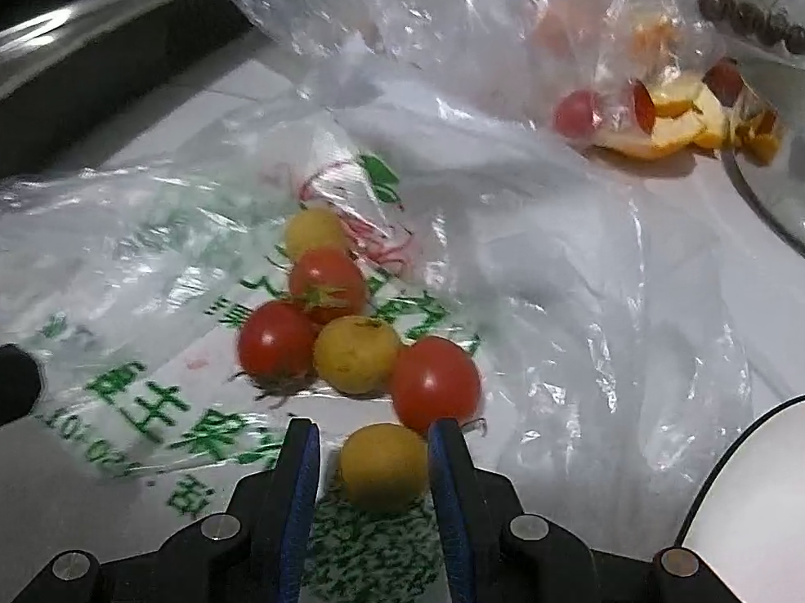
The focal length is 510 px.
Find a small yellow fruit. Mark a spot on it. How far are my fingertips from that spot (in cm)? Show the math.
Where the fingertips would meet: pixel (376, 439), depth ≈ 12.9 cm
Small yellow fruit: pixel (314, 228), depth ≈ 18.8 cm
Ahead = object depth - fingertip depth = 18.8 - 12.9 = 5.9 cm
Right of the fingertips ≈ -2.3 cm
Down from the fingertips ≈ -6.3 cm
Straight-line distance = √(ahead² + right² + down²) = √(5.9² + (-2.3)² + (-6.3)²) = 8.9 cm
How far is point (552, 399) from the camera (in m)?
0.153
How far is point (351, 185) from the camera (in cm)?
18.9
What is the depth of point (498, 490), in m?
0.093
